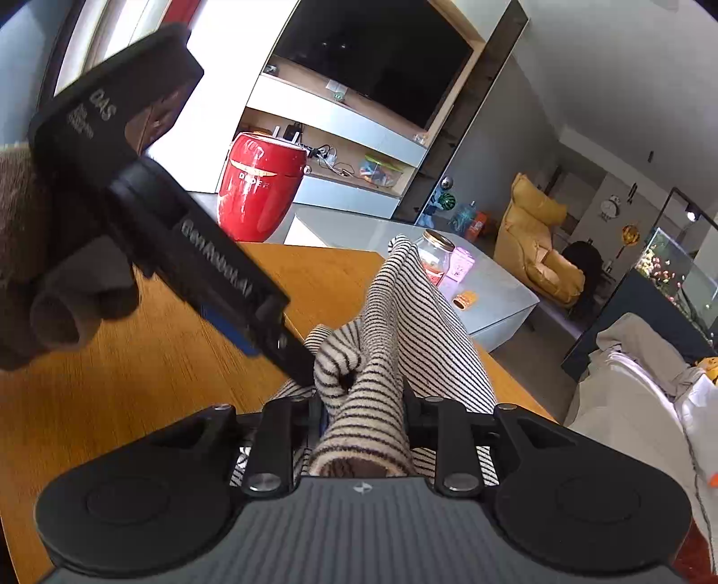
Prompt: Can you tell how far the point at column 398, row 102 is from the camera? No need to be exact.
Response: Looks like 2.26 meters.

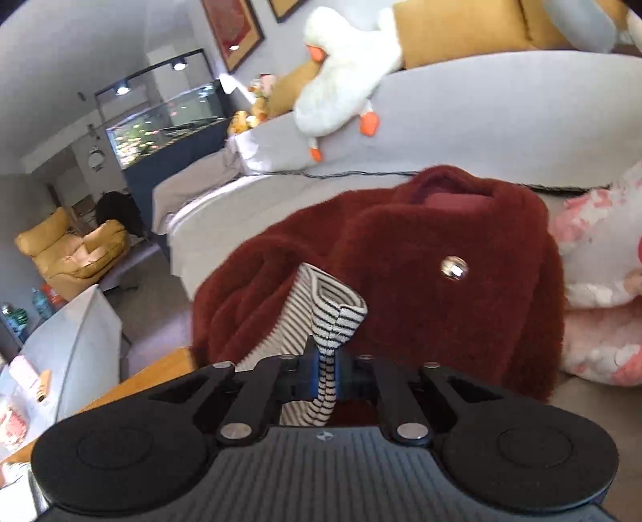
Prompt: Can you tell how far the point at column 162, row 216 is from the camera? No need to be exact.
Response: Looks like 1.72 meters.

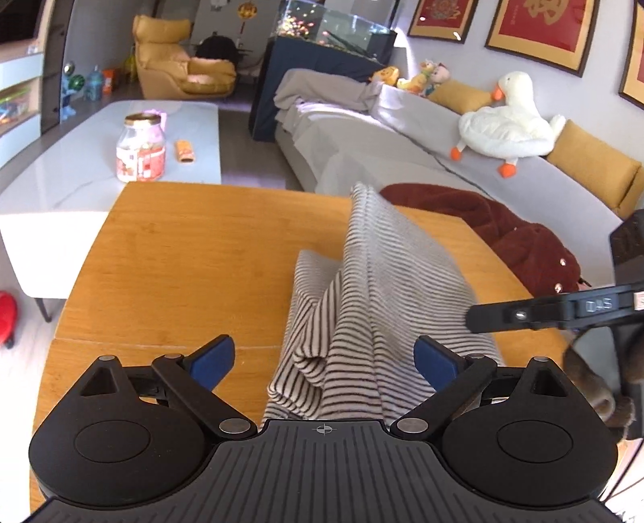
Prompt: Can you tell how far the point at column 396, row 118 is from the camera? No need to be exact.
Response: Looks like 1.72 meters.

